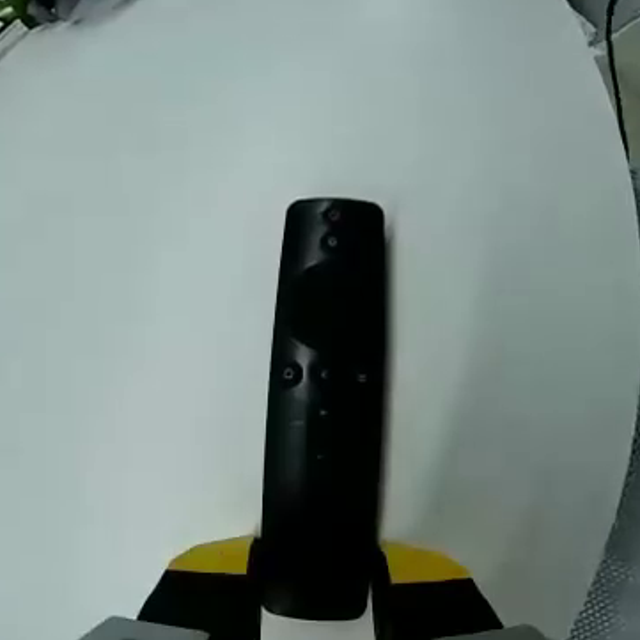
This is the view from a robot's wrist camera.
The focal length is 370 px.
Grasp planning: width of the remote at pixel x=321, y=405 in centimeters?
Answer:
3.5 cm
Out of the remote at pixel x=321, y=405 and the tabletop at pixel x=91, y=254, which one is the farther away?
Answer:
the tabletop
